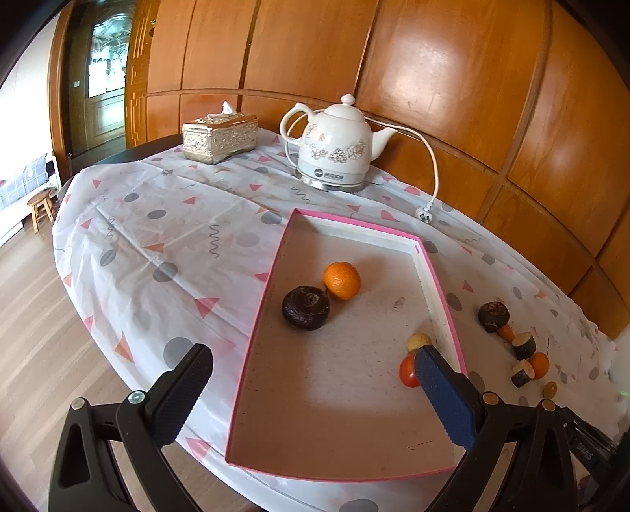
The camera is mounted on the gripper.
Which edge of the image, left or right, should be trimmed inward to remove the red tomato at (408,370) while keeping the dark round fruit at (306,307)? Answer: Right.
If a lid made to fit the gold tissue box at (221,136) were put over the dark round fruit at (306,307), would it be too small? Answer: No.
